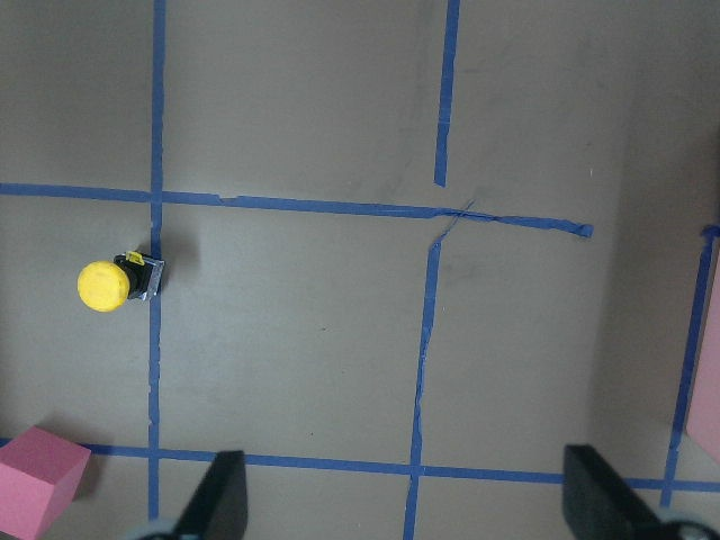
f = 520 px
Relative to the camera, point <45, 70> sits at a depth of 435 mm.
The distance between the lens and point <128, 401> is 479 mm.
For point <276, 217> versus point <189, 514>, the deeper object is point <276, 217>.
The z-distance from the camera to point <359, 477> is 488 mm.
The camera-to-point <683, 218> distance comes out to 451 mm.
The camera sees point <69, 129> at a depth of 442 mm.
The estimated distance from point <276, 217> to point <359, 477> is 253 mm.
